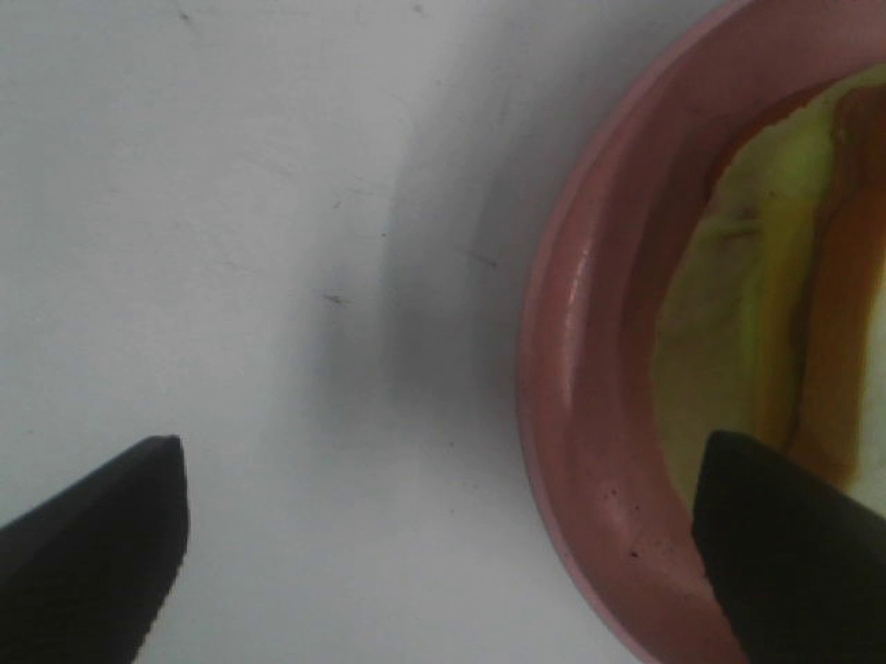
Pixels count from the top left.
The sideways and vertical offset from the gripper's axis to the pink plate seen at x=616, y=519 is 1.9 inches right and 2.0 inches down.
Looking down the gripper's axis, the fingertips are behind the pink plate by 2.2 inches.
